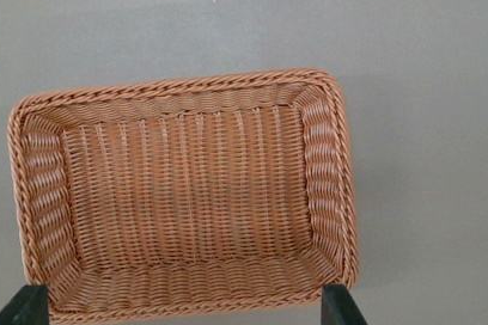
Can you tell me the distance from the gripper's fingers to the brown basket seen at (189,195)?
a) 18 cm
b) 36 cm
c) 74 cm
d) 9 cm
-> b)
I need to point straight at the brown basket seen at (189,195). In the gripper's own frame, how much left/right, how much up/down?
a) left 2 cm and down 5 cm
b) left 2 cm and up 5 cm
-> a)
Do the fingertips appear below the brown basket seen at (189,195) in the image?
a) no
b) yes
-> b)
